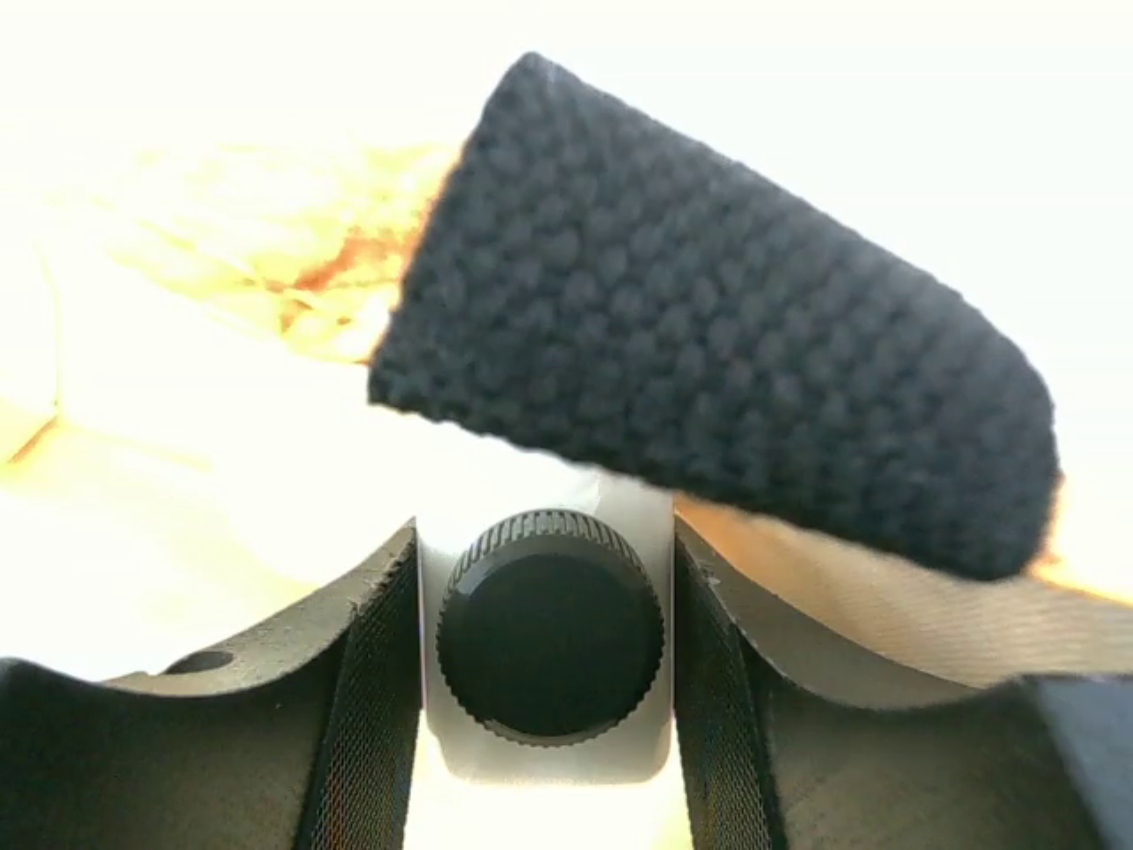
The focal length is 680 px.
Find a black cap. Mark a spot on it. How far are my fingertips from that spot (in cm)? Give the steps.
Where the fingertips would meet: pixel (555, 529), depth ≈ 14.9 cm
Black cap: pixel (553, 620), depth ≈ 10.0 cm
Forward = object depth − fingertip depth = 10.0 − 14.9 = -4.9 cm
Right of the fingertips ≈ 0.1 cm
Down from the fingertips ≈ 0.7 cm
Straight-line distance = √(forward² + right² + down²) = √((-4.9)² + 0.1² + 0.7²) = 5.0 cm
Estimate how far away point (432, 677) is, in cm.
12.0
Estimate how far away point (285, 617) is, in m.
0.089
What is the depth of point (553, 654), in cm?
10.1
